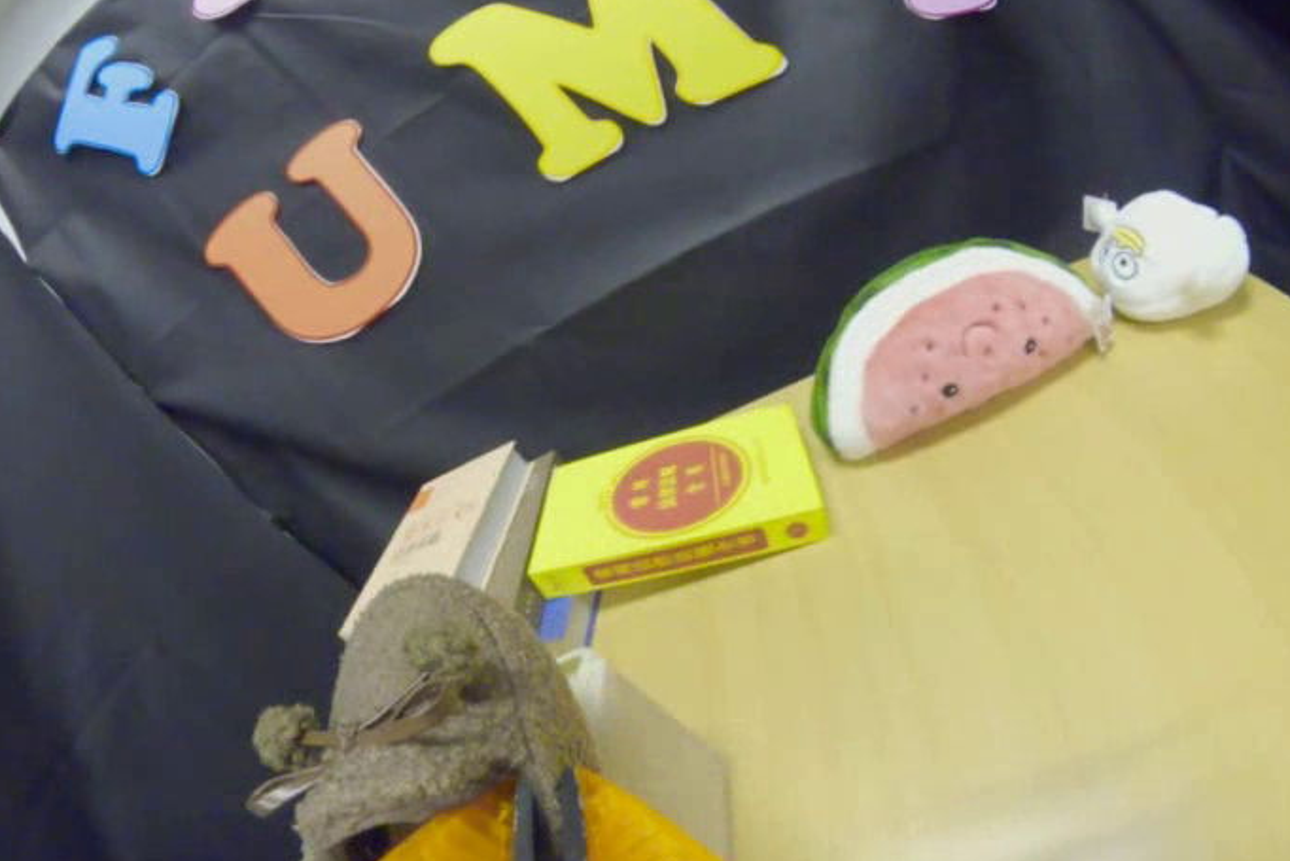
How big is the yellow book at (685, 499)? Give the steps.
True span ≈ 25.7 cm
Edge pixels: (538, 537), (812, 468)
Span in pixels = √((812 - 538)² + (537 - 468)²) = 283 px
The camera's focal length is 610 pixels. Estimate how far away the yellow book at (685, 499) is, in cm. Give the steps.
Distance from the camera = focal length × true span / span in pixels = 610 × 25.7 / 283 = 55.4 cm
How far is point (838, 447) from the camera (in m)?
0.503
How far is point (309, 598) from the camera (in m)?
1.006
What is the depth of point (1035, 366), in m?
0.395
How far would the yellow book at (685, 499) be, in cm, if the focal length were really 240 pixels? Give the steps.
Distance from the camera = focal length × true span / span in pixels = 240 × 25.7 / 283 = 21.8 cm
